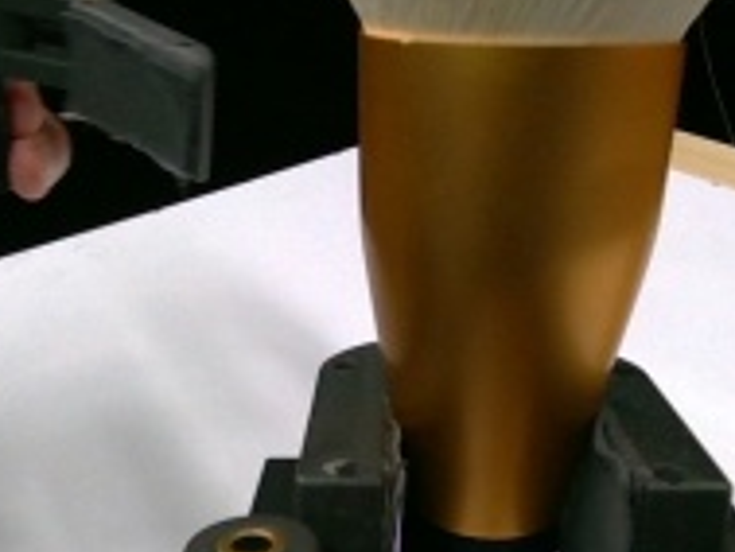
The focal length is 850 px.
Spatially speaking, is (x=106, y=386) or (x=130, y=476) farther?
(x=106, y=386)

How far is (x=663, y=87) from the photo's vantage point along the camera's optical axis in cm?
6.8

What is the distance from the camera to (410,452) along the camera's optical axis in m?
0.08

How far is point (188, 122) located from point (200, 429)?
178 millimetres

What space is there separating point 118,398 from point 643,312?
0.22m

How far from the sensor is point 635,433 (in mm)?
79

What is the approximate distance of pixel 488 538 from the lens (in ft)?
0.27

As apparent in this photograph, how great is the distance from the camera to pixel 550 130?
66 millimetres

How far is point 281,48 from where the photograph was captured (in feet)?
2.94

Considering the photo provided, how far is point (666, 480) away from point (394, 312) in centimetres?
2.8

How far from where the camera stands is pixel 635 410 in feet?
0.27

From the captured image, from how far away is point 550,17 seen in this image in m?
0.06

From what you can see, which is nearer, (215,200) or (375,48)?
(375,48)

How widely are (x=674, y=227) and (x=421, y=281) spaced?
0.38m

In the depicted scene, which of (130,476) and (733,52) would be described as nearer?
(130,476)

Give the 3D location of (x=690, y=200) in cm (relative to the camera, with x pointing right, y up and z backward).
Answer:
(17.0, 3.9, -44.5)

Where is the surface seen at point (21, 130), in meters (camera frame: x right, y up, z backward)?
(-0.085, 0.035, -0.214)

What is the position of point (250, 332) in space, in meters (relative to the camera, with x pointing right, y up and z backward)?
(-0.051, -0.025, -0.374)

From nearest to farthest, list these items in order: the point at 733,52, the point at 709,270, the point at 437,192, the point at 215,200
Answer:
the point at 437,192
the point at 709,270
the point at 215,200
the point at 733,52

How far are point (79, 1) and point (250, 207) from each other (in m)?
0.32

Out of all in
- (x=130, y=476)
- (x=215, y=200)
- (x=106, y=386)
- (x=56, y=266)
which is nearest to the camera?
(x=130, y=476)

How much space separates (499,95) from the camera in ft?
0.21
